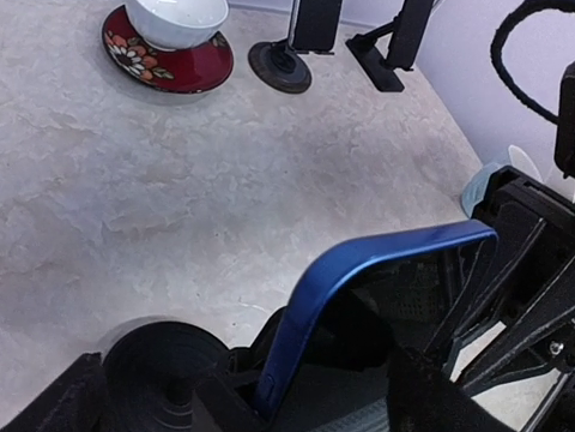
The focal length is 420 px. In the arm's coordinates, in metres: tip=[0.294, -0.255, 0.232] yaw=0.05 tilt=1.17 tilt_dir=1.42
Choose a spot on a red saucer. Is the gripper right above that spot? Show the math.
Red saucer: at (200, 69)
Where the gripper would land: (248, 374)
Error right in the picture ≈ 0.041 m (measured parallel to the ground, though from here the point appears left of the landing spot)
Error up in the picture ≈ 0.367 m
Picture right, in the arm's axes = (cos(yaw), sin(yaw)) = (cos(0.05), sin(0.05)) = (0.999, 0.050)
Picture up, in the arm's axes = (-sin(yaw), cos(yaw)) = (-0.050, 0.999)
Move = error right * picture right + error up * picture up = 0.041 * (0.999, 0.050) + 0.367 * (-0.050, 0.999) = (0.023, 0.369) m
New position = tip + move = (0.294, -0.255) + (0.023, 0.369) = (0.317, 0.114) m
Distance to move = sqrt(0.023^2 + 0.369^2) = 0.370 m
Lined up (within 0.02 m)? 0.370 >= 0.02, so no
